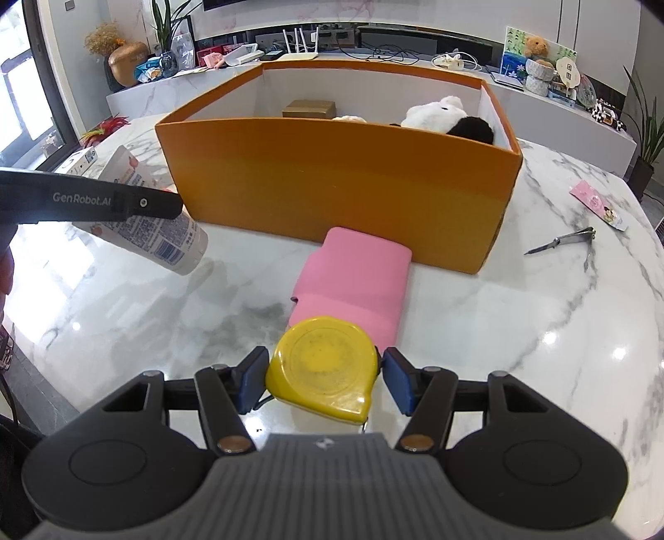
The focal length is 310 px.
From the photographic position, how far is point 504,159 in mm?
158

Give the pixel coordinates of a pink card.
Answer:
(598, 204)

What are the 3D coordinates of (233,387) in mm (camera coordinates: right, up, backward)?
(-30, -34, -92)

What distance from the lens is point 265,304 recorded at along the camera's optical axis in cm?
23.5

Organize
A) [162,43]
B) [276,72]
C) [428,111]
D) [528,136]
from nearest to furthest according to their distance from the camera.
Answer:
1. [428,111]
2. [276,72]
3. [528,136]
4. [162,43]

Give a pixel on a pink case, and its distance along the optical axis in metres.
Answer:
(353, 283), 0.218 metres

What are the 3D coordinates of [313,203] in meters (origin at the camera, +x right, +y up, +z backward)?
(-0.010, 0.060, -0.239)

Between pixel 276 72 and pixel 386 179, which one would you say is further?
pixel 276 72

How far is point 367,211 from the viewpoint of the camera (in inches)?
8.94

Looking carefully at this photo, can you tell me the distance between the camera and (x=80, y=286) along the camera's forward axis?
25.8 cm

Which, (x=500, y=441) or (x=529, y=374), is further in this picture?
(x=529, y=374)

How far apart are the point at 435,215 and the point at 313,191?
0.092 meters

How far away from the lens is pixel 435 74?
290 millimetres

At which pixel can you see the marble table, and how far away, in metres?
(519,332), 0.204 metres

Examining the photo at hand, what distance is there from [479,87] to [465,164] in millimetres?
209

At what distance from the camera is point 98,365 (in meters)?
0.202

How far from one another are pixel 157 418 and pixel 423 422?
0.064 meters

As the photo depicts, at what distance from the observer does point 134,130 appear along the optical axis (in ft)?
1.806

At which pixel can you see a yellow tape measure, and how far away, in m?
[324, 366], 0.124 m

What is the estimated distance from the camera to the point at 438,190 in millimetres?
193

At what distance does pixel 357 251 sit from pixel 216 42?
203.2cm
